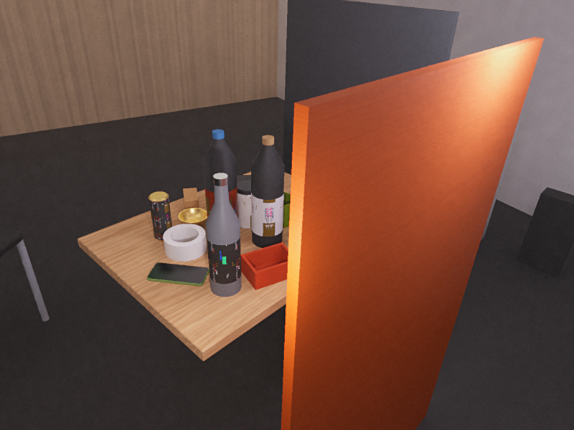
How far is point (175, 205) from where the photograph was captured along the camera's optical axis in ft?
4.609

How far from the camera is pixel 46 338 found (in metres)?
1.862

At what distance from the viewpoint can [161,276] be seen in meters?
1.078

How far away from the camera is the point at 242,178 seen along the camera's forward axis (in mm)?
1566

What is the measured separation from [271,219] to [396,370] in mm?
495

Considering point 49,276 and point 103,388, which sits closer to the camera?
point 103,388

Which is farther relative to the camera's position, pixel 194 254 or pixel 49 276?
pixel 49 276

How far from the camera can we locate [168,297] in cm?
102.8

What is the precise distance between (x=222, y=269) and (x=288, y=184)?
0.633m

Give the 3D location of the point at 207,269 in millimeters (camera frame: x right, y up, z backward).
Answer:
(-203, -140, -1109)

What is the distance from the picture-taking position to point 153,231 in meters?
1.221

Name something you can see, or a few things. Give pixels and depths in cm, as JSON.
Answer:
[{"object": "bottle", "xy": [267, 195], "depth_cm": 112.7}, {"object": "bin", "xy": [263, 261], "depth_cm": 113.8}, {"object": "bowl", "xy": [193, 216], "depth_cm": 133.6}]

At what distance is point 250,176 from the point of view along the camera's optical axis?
1576 mm

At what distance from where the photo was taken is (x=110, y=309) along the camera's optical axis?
79.65 inches

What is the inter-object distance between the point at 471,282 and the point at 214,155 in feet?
5.655

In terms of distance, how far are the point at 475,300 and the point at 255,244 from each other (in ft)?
4.705

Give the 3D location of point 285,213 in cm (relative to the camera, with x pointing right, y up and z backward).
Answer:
(-0.3, 0.3, -128.4)

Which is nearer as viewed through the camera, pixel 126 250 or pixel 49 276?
pixel 126 250
